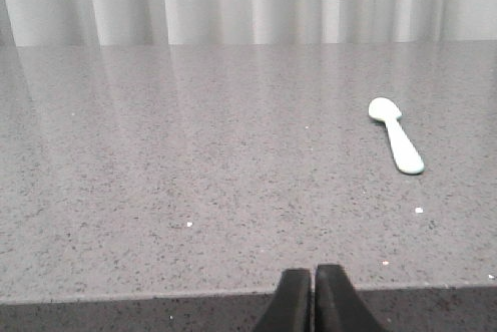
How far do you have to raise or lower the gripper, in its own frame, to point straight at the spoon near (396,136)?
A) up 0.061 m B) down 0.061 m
B

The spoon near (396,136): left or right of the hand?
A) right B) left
A

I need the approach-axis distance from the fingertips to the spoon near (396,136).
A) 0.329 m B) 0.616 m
A

